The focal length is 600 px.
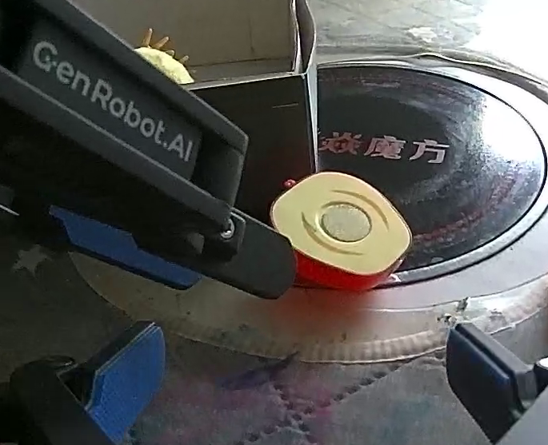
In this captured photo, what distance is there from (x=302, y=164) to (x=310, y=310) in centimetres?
7.3

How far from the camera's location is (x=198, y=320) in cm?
24.0

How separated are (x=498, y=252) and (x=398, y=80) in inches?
7.48

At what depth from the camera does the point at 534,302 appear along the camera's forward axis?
22.3cm

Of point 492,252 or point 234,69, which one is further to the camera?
point 234,69

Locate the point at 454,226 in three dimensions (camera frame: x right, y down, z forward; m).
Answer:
(0.085, 0.002, 0.274)

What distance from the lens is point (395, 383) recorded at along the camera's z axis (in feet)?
0.668

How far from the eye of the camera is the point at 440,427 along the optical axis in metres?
0.186

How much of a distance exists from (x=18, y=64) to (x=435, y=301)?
0.199 m

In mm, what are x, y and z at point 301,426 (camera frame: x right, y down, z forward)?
(9, 70, 195)

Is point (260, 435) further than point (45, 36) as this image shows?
Yes

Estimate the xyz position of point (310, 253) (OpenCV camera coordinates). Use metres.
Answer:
(0.014, 0.012, 0.232)

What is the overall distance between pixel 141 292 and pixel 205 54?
0.771 feet

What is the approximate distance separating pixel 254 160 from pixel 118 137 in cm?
18.9

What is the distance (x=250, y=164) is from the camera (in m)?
0.276

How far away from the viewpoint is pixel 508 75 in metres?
0.399

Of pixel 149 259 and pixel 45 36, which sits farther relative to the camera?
pixel 149 259

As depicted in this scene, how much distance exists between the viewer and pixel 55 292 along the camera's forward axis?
0.863 feet

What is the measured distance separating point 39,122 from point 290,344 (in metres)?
0.167

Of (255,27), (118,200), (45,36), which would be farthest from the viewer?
(255,27)

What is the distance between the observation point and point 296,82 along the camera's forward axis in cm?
25.2

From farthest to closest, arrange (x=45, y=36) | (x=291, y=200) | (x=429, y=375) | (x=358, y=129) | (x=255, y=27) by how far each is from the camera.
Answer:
(x=255, y=27) > (x=358, y=129) > (x=291, y=200) > (x=429, y=375) > (x=45, y=36)

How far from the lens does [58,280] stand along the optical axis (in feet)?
0.883
